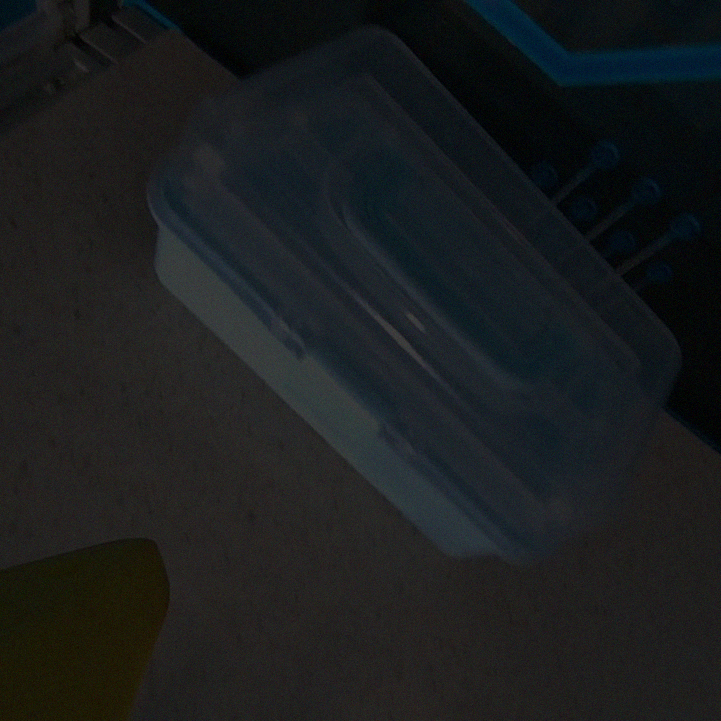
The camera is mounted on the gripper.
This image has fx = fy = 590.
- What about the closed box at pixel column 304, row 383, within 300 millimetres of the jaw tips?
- Yes.
